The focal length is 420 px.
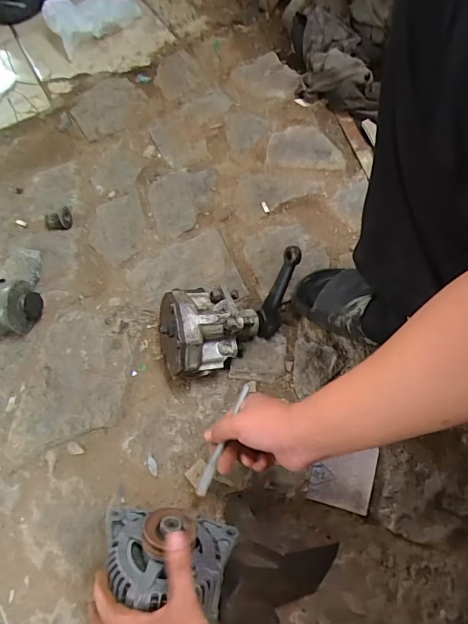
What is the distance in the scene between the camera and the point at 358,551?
58.3 centimetres

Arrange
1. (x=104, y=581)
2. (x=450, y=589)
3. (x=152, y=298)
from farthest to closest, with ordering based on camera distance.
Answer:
(x=152, y=298) → (x=450, y=589) → (x=104, y=581)

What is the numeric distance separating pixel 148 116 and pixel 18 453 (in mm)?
763

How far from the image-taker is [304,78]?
0.912m

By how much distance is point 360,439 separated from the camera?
40.6cm

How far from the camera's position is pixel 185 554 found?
0.416m

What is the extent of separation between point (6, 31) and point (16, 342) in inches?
37.75

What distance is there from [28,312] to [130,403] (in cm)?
24.3

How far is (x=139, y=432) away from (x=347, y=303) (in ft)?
1.281

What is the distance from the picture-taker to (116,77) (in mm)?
1058

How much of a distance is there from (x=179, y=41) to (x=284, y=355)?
94.0 centimetres

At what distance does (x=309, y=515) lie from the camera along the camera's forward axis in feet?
1.996

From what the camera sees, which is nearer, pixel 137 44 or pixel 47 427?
pixel 47 427

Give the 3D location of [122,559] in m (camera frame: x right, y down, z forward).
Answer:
(-0.123, 0.274, 0.459)

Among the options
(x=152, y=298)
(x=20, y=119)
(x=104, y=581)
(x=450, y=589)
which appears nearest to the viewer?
(x=104, y=581)

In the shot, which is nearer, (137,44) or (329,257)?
(329,257)

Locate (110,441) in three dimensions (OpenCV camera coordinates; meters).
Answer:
(-0.199, 0.210, 0.672)

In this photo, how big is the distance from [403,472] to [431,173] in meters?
0.434

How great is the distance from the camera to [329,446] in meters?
0.426

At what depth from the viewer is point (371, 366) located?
1.265ft

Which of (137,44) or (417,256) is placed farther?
(137,44)

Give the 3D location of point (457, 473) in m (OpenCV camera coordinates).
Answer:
(0.321, 0.232, 0.597)

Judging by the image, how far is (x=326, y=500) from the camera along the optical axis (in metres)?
0.609
